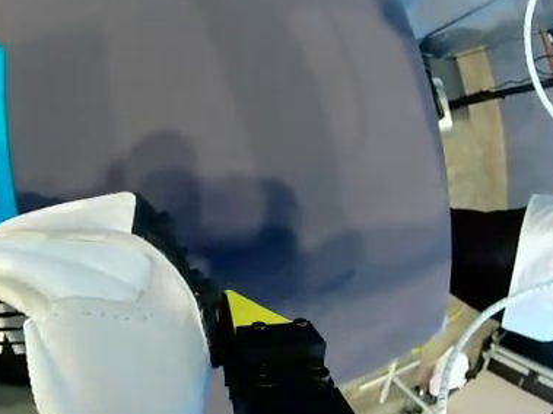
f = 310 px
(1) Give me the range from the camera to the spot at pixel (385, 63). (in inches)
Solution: 16.9
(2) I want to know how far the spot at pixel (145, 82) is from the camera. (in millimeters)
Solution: 313
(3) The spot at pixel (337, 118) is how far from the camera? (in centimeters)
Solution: 40.3
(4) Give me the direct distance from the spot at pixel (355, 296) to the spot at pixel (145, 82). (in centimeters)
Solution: 40.7
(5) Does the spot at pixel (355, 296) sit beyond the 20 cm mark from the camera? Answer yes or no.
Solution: yes
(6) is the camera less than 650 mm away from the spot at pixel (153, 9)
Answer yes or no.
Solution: yes
